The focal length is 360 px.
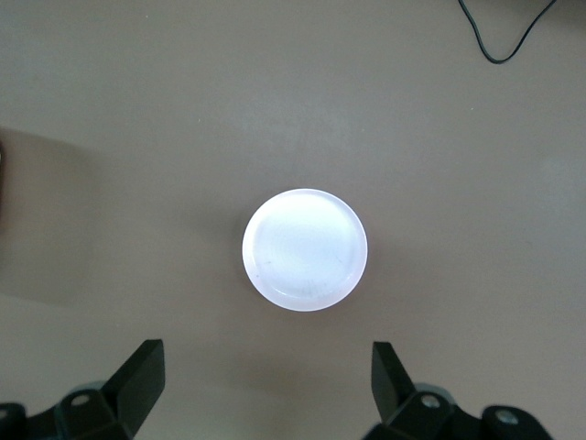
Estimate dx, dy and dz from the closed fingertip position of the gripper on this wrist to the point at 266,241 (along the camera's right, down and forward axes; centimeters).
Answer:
(-3.2, -2.9, 37.4)

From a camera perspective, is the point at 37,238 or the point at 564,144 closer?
the point at 564,144

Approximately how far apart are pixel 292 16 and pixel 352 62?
108 mm

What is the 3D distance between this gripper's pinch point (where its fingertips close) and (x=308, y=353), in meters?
0.43

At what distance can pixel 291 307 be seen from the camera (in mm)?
543

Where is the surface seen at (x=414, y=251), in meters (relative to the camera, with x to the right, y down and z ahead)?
(0.182, 0.046, 0.541)

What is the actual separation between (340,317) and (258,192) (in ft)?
0.77

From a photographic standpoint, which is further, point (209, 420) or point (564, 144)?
point (209, 420)

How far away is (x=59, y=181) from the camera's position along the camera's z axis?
0.54 meters

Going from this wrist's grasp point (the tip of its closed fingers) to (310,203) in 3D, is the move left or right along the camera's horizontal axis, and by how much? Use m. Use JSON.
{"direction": "right", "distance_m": 0.034}

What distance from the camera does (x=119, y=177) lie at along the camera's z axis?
53.7 cm

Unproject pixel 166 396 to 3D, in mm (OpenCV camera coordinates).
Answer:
(-214, 289, 582)

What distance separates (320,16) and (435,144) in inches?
9.71

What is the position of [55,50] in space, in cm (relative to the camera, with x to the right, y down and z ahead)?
(-35.1, -25.0, 51.4)

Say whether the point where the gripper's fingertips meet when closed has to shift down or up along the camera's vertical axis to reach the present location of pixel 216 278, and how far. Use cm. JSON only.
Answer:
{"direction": "down", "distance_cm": 2.9}

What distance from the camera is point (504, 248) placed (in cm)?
53.7

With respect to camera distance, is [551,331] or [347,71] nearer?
[347,71]

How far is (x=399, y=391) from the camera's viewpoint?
114 mm

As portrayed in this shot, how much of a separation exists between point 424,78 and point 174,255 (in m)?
0.46

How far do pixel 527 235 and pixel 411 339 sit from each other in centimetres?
23.8

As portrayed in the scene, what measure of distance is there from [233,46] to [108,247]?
14.10 inches

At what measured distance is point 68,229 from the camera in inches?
21.61

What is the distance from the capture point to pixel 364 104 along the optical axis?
514mm

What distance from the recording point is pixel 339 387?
0.57m

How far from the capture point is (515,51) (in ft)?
1.63
